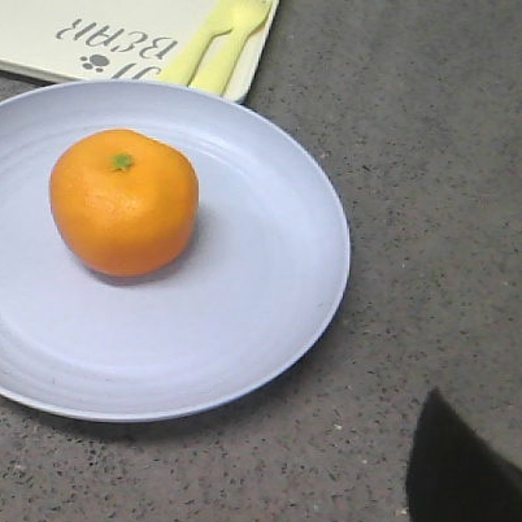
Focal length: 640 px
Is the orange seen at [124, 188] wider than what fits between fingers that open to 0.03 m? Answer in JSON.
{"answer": true}
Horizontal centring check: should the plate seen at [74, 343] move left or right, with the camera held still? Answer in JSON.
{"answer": "right"}
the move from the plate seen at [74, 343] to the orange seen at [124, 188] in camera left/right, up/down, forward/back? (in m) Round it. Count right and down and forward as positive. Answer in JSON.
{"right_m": 0.02, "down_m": -0.07, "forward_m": -0.01}
